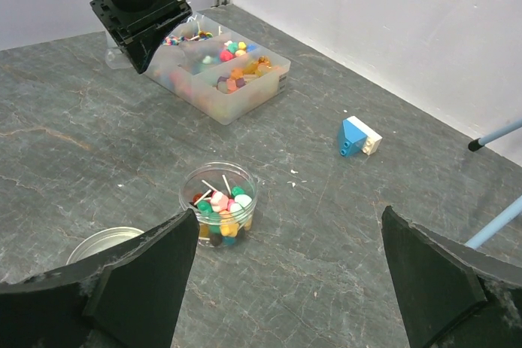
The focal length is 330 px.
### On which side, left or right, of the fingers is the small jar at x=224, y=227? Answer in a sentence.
The small jar at x=224, y=227 is positioned to the gripper's left.

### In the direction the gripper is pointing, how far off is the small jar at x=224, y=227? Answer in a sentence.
To be level with the small jar at x=224, y=227, the gripper must still advance 10.0 centimeters.

